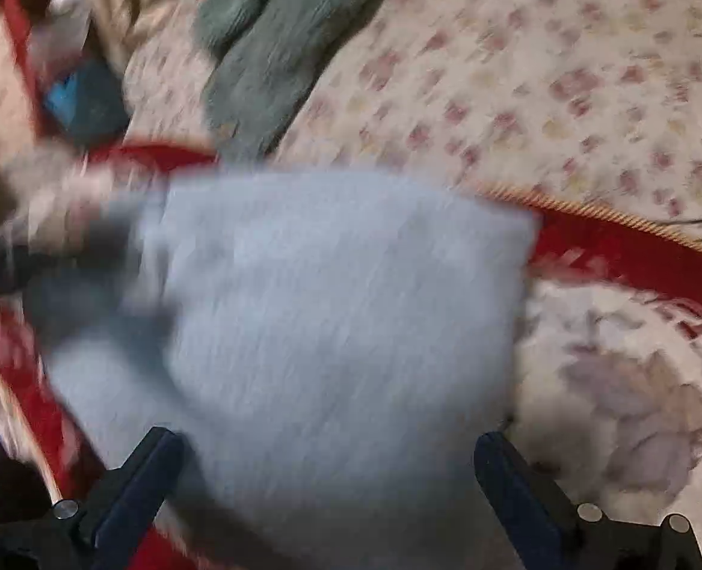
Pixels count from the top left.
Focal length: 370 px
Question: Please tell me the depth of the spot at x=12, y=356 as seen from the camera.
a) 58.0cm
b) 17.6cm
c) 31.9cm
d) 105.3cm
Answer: c) 31.9cm

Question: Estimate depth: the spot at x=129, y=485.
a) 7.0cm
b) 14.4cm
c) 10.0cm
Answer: a) 7.0cm

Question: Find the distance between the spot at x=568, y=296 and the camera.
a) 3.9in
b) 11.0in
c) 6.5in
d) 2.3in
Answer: b) 11.0in

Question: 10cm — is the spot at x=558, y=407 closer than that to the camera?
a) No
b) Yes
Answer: a) No

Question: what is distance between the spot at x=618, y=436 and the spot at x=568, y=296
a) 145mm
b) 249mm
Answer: a) 145mm

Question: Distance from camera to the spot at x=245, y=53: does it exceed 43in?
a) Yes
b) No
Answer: b) No

